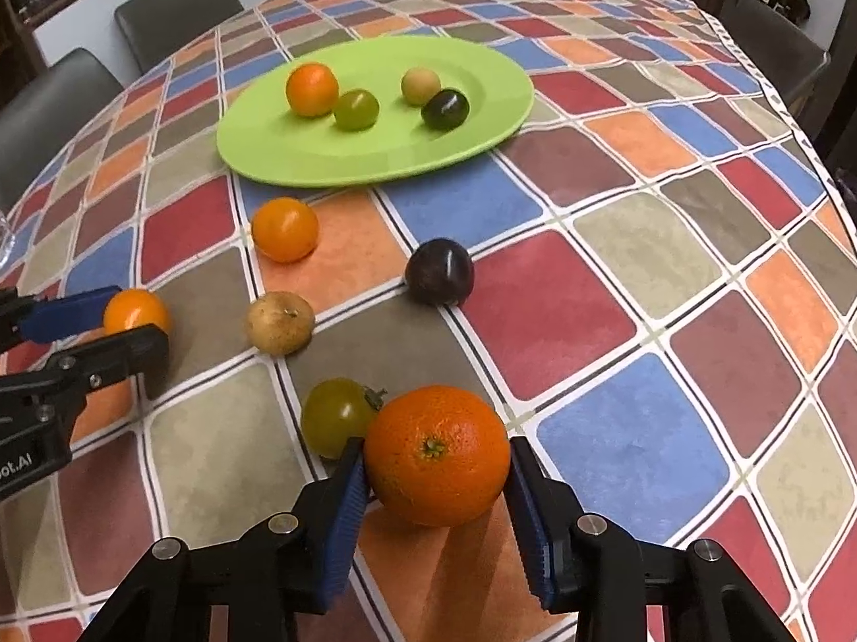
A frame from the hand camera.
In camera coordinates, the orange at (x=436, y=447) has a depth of 9.9 cm.
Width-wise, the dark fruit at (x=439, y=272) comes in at 2.8 cm.
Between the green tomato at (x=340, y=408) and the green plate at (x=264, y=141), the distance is 19.9 cm.
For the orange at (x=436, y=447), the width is 3.9 cm.
